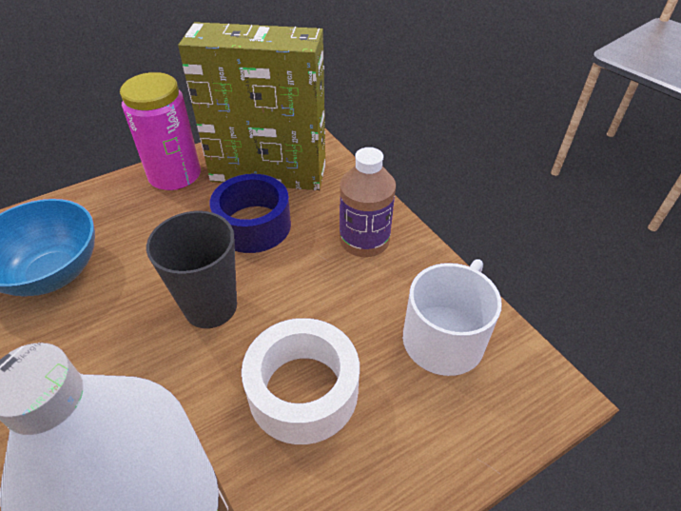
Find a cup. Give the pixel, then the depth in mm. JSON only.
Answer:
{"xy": [192, 251], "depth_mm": 569}

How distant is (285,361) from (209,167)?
0.324 metres

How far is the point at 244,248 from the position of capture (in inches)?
25.38

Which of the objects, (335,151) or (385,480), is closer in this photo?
(385,480)

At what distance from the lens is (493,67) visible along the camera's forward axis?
97.46 inches

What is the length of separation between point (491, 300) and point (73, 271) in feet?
1.510

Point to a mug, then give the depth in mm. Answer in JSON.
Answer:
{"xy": [454, 310], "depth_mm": 587}

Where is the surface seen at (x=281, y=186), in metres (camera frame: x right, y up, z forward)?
(-0.078, 0.089, 0.664)

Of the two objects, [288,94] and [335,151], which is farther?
[335,151]

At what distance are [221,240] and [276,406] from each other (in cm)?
19.3

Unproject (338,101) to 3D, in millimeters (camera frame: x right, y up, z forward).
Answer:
(-13, 682, 2272)

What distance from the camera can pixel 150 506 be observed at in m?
0.225

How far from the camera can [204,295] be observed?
0.518 metres

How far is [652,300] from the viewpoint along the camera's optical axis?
60.66 inches

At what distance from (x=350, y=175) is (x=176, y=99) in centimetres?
25.6

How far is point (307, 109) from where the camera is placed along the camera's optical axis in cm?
63.6

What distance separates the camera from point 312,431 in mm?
468

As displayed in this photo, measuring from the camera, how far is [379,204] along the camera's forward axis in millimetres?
583

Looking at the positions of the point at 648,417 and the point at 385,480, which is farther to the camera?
the point at 648,417
